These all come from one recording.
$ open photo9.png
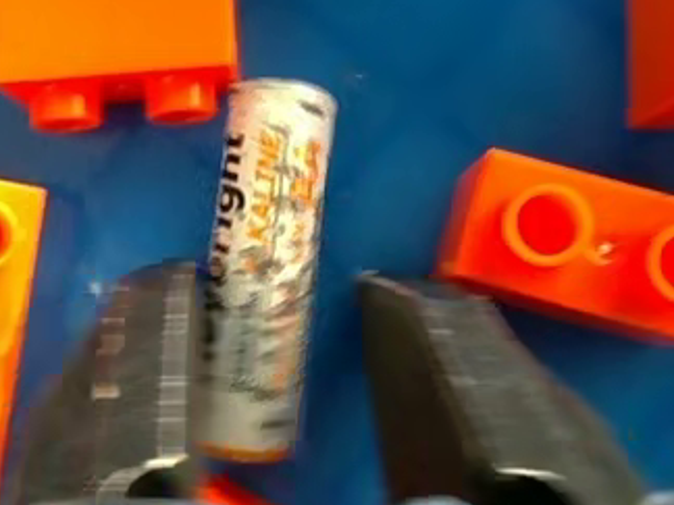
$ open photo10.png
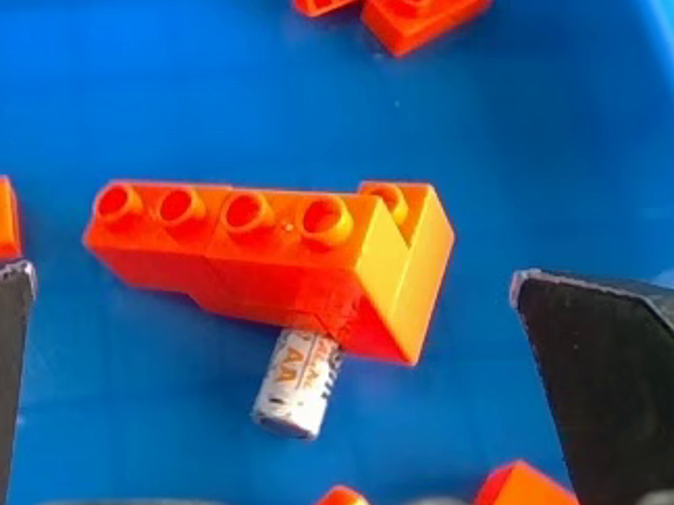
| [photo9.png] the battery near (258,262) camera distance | 10.7 cm |
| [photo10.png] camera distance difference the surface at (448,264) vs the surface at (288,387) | 2.8 cm |
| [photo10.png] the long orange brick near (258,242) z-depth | 14.8 cm |
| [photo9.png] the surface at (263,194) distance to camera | 10.7 cm |
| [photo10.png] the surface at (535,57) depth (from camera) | 21.2 cm |
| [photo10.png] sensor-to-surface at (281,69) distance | 19.9 cm |
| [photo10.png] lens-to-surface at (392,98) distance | 20.1 cm |
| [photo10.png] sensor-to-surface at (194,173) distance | 18.4 cm |
